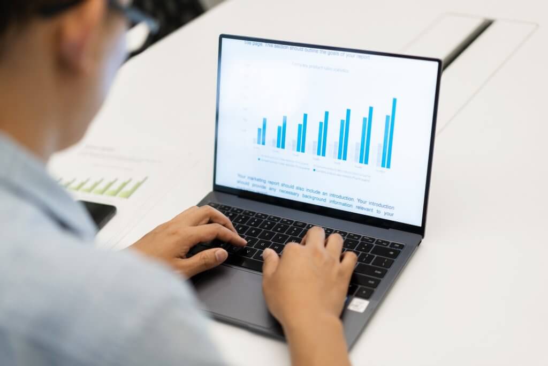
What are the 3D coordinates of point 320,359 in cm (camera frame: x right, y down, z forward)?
(5, 20, 78)

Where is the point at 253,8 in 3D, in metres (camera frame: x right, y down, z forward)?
(-0.06, -0.53, 2.07)

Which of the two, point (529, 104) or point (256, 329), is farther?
point (529, 104)

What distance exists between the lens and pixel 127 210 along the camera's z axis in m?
1.22

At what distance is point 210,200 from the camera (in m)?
1.20

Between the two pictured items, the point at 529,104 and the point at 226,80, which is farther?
the point at 529,104

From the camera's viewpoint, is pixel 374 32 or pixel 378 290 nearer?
pixel 378 290

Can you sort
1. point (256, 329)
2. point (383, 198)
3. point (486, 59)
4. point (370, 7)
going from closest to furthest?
1. point (256, 329)
2. point (383, 198)
3. point (486, 59)
4. point (370, 7)

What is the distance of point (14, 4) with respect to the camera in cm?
53

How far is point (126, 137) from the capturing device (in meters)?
1.46

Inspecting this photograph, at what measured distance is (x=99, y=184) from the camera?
1294mm

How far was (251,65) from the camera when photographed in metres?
1.13

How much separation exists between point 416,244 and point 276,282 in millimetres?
256

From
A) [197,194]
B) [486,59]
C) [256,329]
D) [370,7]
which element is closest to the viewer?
[256,329]

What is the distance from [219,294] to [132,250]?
15cm

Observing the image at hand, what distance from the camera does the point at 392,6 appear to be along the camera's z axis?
2.00 meters

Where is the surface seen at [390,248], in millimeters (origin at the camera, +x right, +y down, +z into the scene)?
(176, 98, 1025)

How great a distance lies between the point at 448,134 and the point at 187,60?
2.45 ft

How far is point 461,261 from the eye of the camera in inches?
40.0

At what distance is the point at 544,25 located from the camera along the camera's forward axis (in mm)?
1783

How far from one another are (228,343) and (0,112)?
1.48 feet

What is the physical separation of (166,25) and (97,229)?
145 centimetres

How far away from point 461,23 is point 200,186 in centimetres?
98
